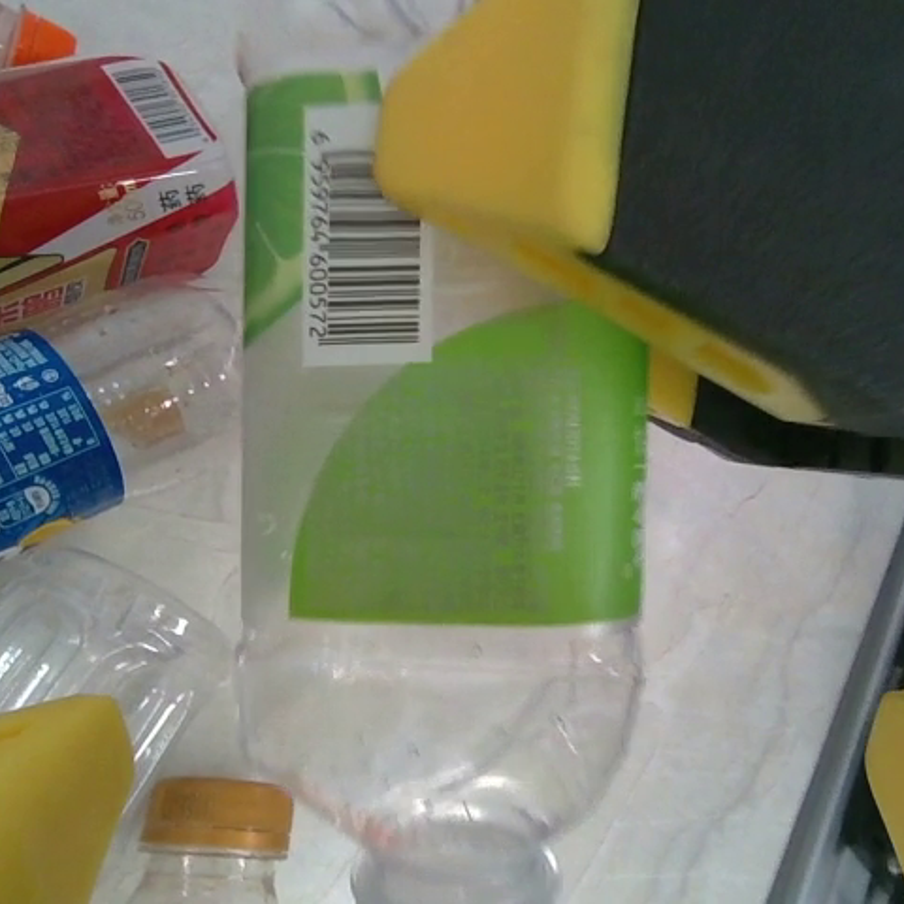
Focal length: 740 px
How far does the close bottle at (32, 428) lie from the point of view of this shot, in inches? About 7.4 inches
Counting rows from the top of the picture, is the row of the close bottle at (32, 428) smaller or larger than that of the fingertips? Smaller
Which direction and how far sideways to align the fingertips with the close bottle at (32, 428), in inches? 4.6 inches to the left
